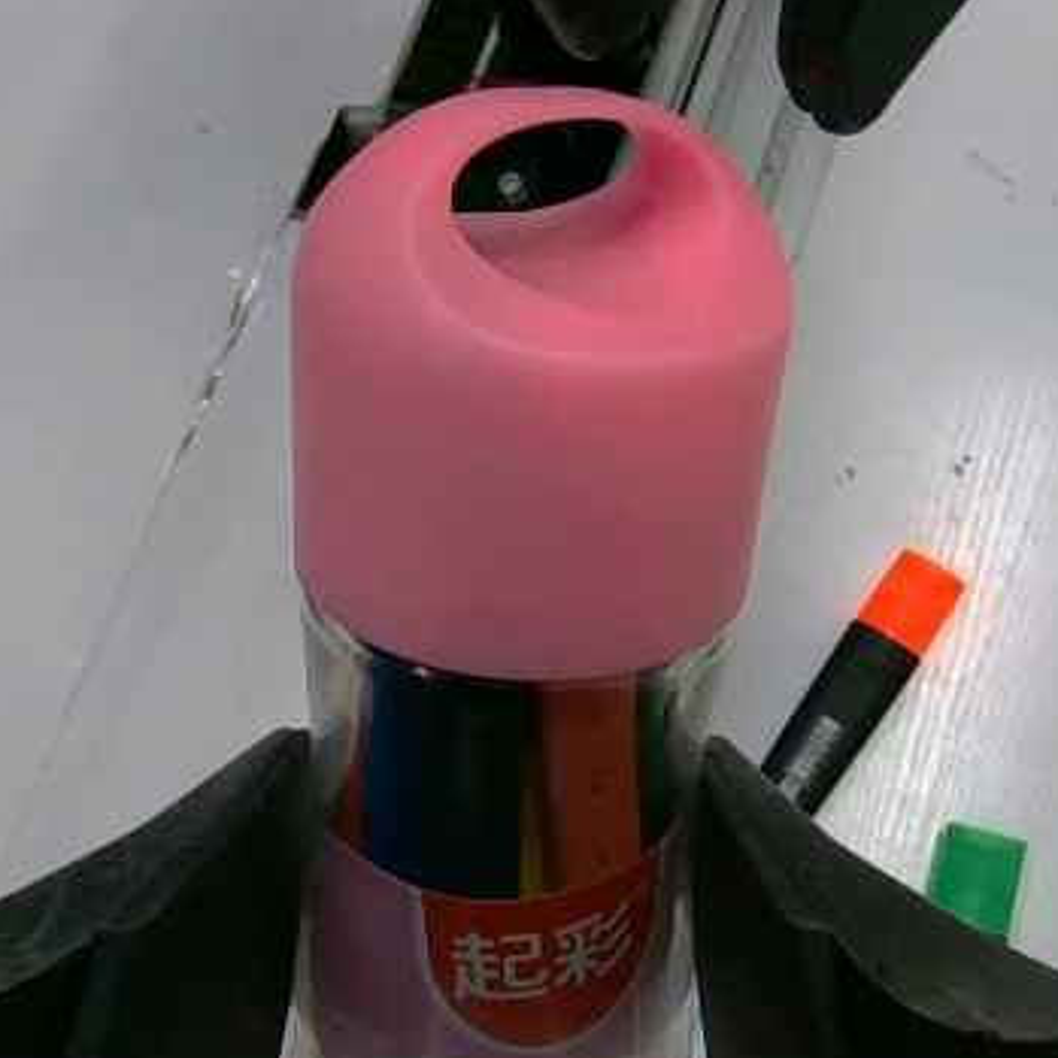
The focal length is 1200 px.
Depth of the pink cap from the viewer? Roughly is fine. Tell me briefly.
It's roughly 3in from the lens.

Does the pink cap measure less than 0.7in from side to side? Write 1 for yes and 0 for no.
0

